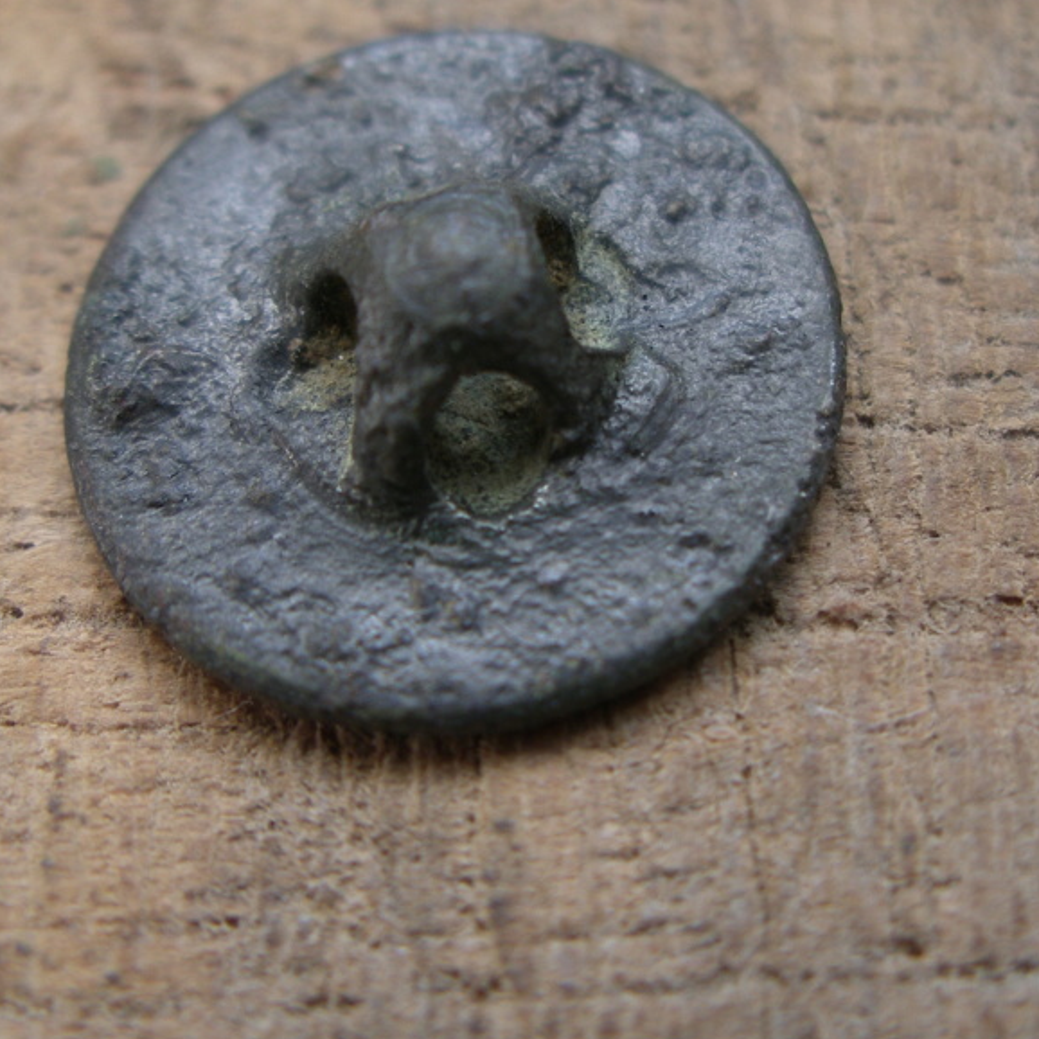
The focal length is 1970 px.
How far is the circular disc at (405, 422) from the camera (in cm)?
5.2
